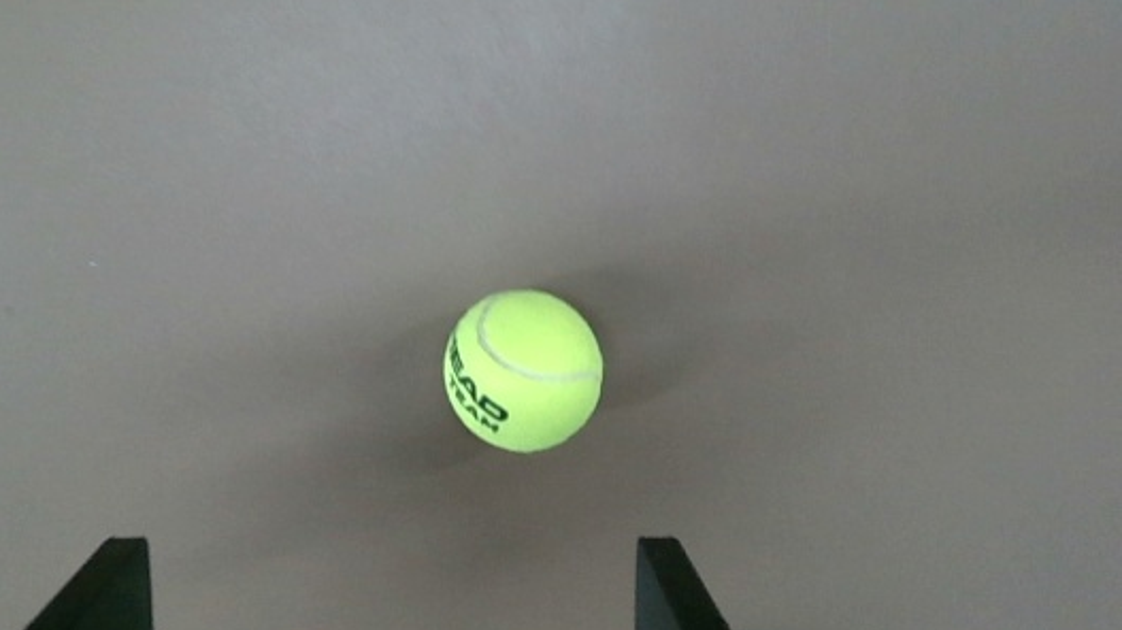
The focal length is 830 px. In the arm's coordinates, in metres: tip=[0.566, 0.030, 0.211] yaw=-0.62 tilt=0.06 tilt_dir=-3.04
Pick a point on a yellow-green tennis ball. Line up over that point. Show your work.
Yellow-green tennis ball: pixel (522, 358)
Spot straight below the gripper: (445, 318)
Gap right in the picture ≈ 0.032 m
Gap up in the picture ≈ -0.004 m
Picture right, in the arm's axes = (cos(yaw), sin(yaw)) = (cos(-0.62), sin(-0.62)) = (0.814, -0.581)
Picture up, in the arm's axes = (-sin(yaw), cos(yaw)) = (0.581, 0.814)
Move = gap right · picture right + gap up · picture up = 0.032 · (0.814, -0.581) + (-0.004) · (0.581, 0.814) = (0.024, -0.022) m
Target = tip + move = (0.566, 0.030) + (0.024, -0.022) = (0.590, 0.008) m
Length of the move = √(0.024² + (-0.022)²) = 0.033 m
Lined up before moving (within 0.02 m)? 0.033 ≥ 0.02, so no
